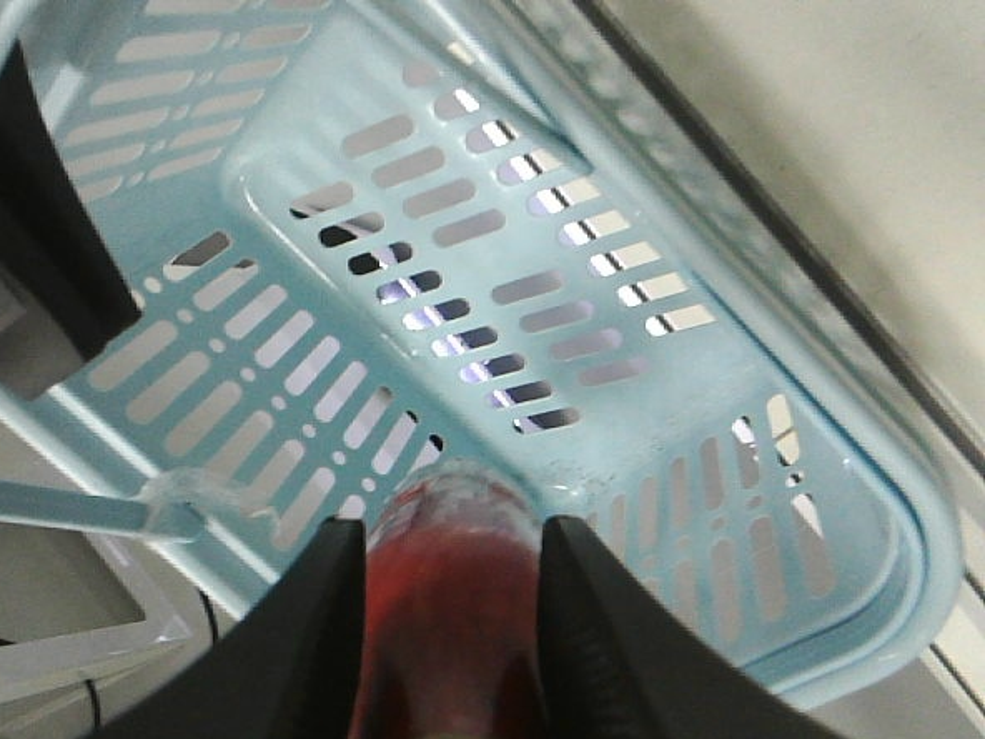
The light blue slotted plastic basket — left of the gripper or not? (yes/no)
yes
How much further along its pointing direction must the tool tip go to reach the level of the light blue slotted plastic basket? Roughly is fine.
10 inches
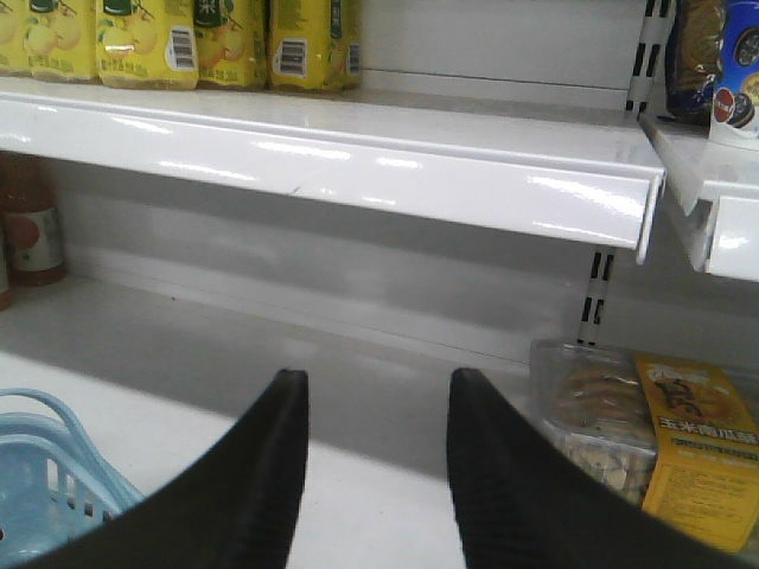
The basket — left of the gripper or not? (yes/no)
yes
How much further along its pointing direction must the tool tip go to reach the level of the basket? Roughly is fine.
8 inches
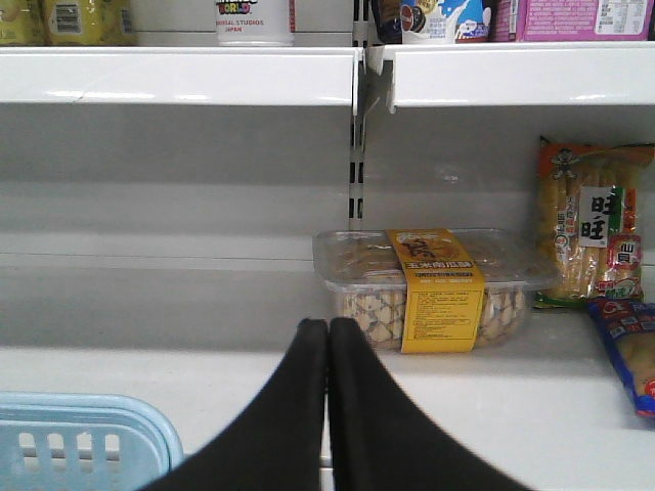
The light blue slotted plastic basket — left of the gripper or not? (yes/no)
yes
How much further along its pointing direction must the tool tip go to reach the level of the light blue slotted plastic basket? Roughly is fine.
6 inches
